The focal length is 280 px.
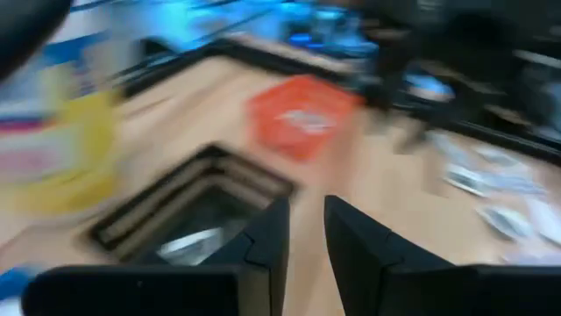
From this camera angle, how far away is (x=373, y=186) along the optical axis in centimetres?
38.8

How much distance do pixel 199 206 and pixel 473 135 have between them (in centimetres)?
52.7

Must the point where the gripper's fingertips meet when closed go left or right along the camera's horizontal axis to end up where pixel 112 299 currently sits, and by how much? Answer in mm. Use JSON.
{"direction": "left", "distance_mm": 32}

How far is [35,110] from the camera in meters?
0.195

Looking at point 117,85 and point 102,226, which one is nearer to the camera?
point 102,226

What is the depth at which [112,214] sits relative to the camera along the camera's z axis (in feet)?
0.737

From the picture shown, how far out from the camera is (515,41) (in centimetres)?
19.0

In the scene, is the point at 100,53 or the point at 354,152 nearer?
the point at 100,53

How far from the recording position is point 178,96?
0.481 metres

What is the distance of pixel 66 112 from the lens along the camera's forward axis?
0.210 m

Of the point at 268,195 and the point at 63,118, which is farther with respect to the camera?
the point at 268,195

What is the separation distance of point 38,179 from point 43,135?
0.044 metres

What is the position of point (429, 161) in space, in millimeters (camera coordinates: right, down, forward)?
(237, 2, 456)

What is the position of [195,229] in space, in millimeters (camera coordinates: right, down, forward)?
(-88, 69, 286)

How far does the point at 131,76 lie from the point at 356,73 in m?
0.475

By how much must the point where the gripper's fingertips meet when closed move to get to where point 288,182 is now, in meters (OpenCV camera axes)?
(-0.004, 0.003, 0.180)

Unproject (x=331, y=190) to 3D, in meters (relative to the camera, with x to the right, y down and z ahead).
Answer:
(0.064, 0.039, 0.368)

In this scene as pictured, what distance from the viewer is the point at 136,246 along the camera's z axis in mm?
253

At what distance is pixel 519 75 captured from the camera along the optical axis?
20.8cm

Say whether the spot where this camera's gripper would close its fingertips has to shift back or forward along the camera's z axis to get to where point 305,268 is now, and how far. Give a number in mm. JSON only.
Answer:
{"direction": "forward", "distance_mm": 167}

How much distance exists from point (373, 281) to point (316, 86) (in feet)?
1.503

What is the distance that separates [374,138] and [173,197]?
13.46 inches

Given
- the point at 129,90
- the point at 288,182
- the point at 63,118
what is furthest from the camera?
the point at 129,90

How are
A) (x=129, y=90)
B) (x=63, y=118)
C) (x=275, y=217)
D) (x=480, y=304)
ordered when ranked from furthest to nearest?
(x=129, y=90) → (x=63, y=118) → (x=275, y=217) → (x=480, y=304)

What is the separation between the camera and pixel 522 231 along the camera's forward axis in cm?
36.4

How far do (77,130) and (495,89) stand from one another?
332mm

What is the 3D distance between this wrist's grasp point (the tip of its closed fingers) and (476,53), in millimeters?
196
